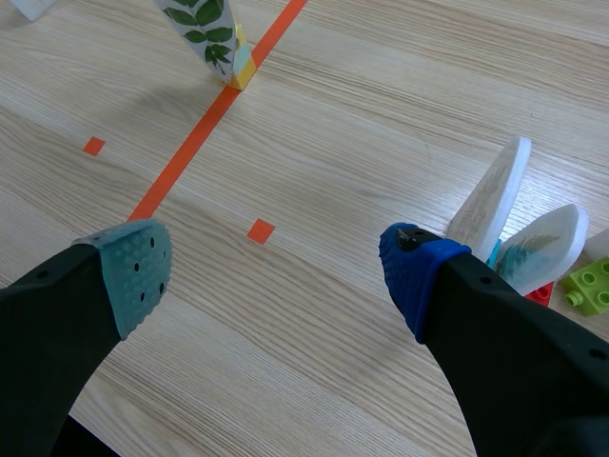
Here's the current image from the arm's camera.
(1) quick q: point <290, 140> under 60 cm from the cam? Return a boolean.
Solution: True
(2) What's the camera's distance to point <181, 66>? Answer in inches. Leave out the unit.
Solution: 16.9
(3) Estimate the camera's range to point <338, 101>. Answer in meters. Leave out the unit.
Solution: 0.384
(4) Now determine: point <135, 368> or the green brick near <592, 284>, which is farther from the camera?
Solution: point <135, 368>
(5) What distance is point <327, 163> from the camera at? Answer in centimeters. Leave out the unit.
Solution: 36.0
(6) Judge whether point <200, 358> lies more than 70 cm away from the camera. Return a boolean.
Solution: False
